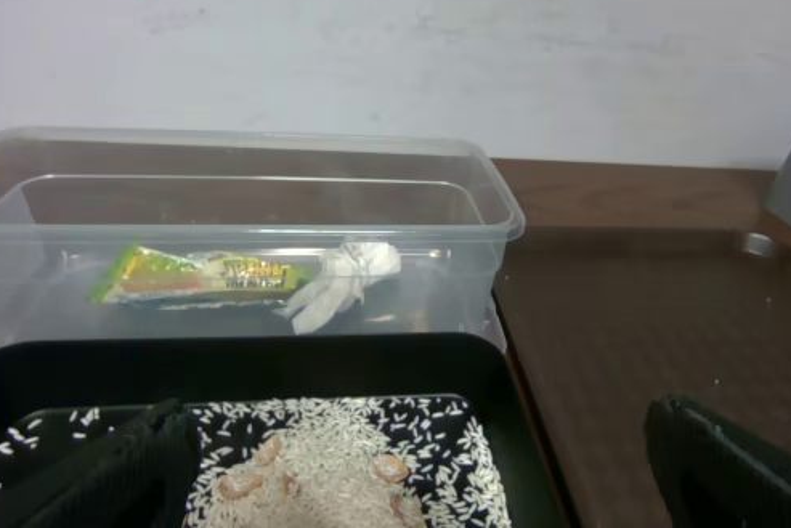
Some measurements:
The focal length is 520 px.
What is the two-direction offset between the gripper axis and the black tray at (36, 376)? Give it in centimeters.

left 19.4cm, then down 10.5cm

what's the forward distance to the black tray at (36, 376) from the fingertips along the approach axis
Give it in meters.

0.133m

